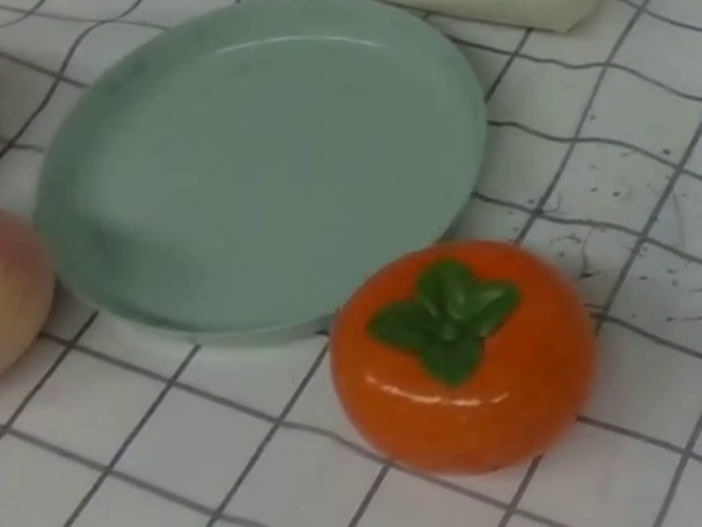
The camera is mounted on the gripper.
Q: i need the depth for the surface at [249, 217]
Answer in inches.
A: 23.7 inches
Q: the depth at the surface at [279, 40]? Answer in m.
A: 0.661 metres
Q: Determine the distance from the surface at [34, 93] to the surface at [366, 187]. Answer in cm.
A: 18.5 centimetres
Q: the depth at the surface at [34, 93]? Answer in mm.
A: 688 millimetres
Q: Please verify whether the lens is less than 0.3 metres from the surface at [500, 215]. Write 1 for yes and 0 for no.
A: 0
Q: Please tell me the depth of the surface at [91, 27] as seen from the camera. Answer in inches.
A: 28.0 inches
